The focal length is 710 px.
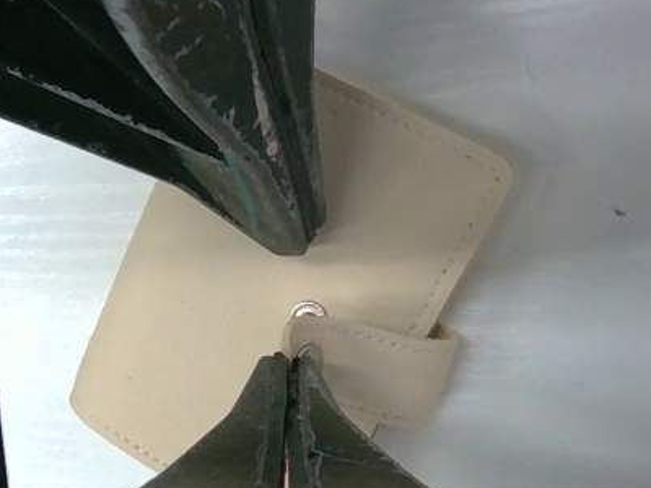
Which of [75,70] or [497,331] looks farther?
[497,331]

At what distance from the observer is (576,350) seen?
0.163 meters

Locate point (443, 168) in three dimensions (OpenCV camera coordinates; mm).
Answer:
(26, -17, 161)

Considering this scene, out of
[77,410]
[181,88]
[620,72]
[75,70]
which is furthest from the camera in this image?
[77,410]

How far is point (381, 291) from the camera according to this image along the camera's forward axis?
0.527 ft

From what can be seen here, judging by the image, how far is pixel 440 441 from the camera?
0.172 m

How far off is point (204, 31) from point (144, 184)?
107 mm

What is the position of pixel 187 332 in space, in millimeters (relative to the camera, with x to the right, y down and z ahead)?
(-34, 22, 172)

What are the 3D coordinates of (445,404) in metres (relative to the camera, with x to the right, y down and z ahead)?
(0.029, 0.039, 0.171)

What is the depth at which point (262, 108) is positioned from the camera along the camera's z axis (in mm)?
110

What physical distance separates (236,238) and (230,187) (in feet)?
0.114

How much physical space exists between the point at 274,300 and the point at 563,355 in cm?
6.8

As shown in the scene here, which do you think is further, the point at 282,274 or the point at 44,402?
the point at 44,402

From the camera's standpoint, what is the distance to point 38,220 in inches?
7.73

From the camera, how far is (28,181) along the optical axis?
0.196 metres

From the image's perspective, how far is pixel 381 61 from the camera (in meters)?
0.171

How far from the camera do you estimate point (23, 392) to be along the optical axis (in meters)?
0.201

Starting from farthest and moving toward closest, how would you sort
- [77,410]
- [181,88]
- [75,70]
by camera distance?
[77,410] → [75,70] → [181,88]

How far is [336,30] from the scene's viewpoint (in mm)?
173

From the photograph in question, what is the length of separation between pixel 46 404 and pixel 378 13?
14.1cm

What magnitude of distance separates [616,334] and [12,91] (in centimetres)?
13.6

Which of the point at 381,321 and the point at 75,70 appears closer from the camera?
the point at 75,70
